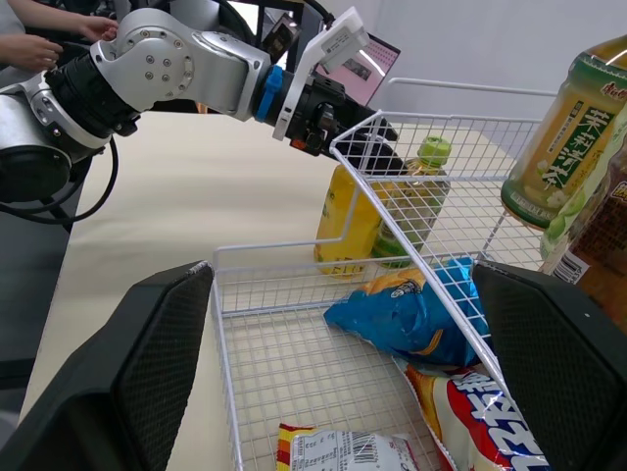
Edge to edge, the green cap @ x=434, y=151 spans 1.1 in.
